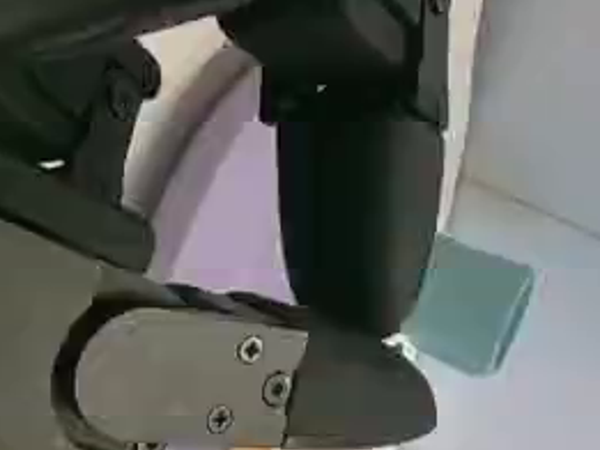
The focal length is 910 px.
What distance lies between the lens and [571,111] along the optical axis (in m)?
0.612

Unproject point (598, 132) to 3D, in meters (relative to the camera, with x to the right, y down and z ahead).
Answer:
(0.202, -0.063, 0.607)

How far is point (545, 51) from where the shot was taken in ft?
1.978

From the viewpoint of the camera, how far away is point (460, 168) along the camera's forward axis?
2.280ft

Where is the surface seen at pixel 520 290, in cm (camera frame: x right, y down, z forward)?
(13.8, 4.1, 56.6)

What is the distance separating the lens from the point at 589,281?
0.665 meters

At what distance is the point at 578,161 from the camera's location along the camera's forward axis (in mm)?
626

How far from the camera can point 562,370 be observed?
719 millimetres

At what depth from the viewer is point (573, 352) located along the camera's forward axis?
70.4cm

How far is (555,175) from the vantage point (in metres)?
0.644

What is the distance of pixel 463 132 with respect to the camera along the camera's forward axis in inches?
26.43
